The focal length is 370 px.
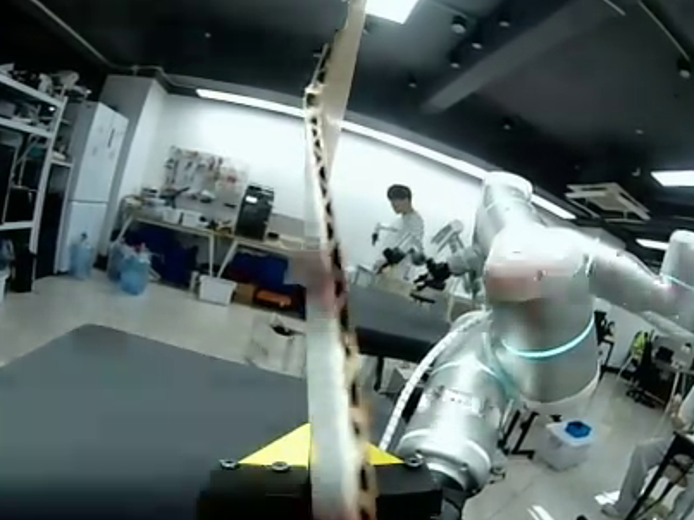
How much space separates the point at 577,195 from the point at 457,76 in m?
2.59

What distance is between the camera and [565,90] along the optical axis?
3128 millimetres

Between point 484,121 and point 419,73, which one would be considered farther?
point 484,121

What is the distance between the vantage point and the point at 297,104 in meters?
4.47

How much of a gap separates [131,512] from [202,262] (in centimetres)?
437.2

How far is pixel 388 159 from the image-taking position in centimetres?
509.4

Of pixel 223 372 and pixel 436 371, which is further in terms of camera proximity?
pixel 223 372

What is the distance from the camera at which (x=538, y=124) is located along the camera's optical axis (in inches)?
166.49

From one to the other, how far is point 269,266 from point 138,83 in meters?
3.15

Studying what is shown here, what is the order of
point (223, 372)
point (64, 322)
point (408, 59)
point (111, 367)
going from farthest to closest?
point (408, 59)
point (64, 322)
point (223, 372)
point (111, 367)

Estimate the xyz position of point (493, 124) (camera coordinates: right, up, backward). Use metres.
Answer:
(2.159, 2.022, -4.808)

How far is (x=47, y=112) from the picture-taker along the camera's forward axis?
7.884ft

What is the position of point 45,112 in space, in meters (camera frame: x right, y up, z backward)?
(-2.835, 1.532, -2.390)

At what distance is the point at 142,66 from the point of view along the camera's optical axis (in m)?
3.92

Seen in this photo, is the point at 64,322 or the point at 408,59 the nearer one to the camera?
the point at 64,322

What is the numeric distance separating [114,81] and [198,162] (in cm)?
180.4

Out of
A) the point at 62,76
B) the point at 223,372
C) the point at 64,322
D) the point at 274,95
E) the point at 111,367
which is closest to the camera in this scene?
the point at 111,367

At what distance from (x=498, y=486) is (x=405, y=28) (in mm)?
3915

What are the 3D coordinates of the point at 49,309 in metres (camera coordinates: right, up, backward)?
(-2.340, -0.326, -2.142)

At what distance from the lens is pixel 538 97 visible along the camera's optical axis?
356.2 cm

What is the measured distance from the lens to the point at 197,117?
182.60 inches

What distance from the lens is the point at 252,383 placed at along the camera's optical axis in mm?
612

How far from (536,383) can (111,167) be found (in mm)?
4722
